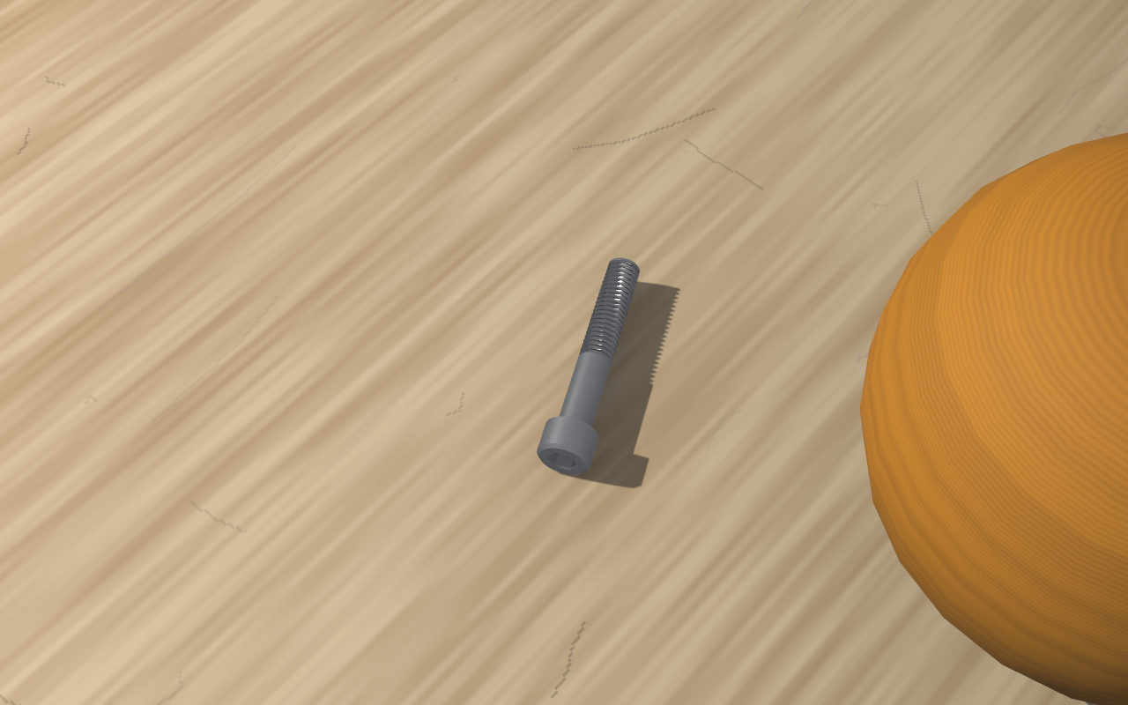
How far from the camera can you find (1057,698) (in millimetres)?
242

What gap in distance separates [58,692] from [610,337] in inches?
4.18

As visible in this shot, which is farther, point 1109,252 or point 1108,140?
point 1108,140

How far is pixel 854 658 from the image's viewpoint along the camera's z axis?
0.24 m

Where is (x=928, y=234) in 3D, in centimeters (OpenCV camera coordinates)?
(6.8, -2.2, 29.1)

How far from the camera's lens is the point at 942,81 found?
0.31 m

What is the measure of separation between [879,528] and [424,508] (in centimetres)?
7.6

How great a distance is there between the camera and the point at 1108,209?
7.92 inches

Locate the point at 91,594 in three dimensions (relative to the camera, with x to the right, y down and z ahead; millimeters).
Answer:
(-75, 39, 247)

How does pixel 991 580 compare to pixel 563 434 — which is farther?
pixel 563 434

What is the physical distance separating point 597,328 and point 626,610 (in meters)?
0.05

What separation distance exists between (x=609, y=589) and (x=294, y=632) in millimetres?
50

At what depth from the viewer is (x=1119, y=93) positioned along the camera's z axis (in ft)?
1.02

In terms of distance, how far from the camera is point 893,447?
21.4 centimetres

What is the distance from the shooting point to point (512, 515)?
0.26 metres

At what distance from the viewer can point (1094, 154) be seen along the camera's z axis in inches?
8.39

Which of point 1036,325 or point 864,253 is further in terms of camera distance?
point 864,253
